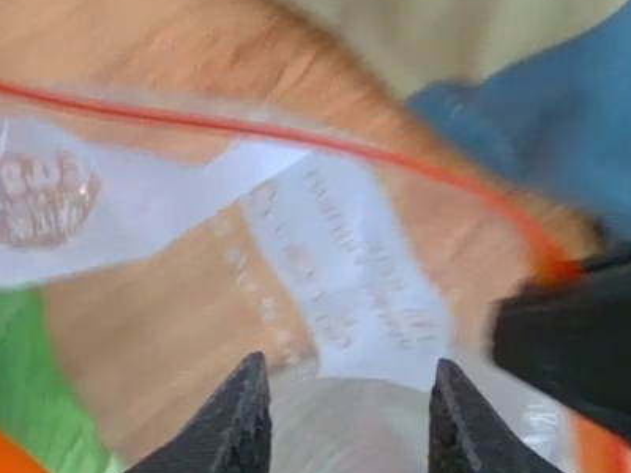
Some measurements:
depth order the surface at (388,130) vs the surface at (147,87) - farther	The surface at (388,130)
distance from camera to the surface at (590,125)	38.6 cm
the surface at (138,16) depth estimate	38.2 cm
